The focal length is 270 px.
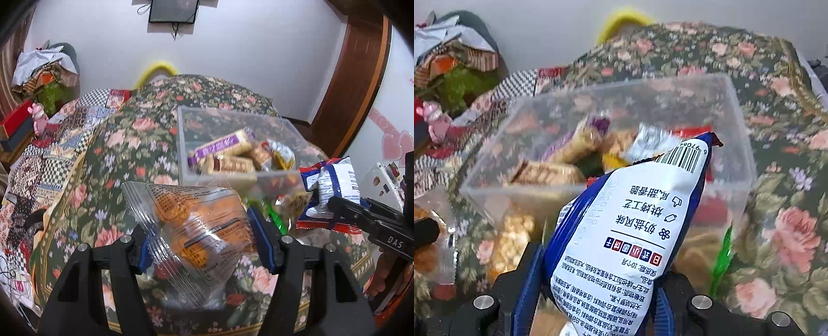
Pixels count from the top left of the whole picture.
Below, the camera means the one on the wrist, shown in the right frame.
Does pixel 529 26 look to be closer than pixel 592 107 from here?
No

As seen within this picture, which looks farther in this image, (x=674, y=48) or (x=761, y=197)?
(x=674, y=48)

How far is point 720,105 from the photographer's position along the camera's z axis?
27.2cm

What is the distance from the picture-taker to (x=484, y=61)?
145.2 cm

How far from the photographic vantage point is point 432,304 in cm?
20.7

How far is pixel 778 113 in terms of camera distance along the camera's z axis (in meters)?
0.421

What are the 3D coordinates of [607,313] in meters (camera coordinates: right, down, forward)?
(-0.003, 0.049, 0.083)

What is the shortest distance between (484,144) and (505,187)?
0.262 m

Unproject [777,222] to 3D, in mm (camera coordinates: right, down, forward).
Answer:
(137, 45, 208)

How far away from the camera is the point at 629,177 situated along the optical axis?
0.348 ft

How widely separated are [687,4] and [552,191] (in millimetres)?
1470

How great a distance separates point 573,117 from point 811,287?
1.020 feet

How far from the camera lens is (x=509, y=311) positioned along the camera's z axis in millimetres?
68

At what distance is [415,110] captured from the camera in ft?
3.097

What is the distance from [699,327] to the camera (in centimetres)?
7.0

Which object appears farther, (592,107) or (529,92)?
(529,92)

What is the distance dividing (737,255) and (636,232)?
0.158 meters
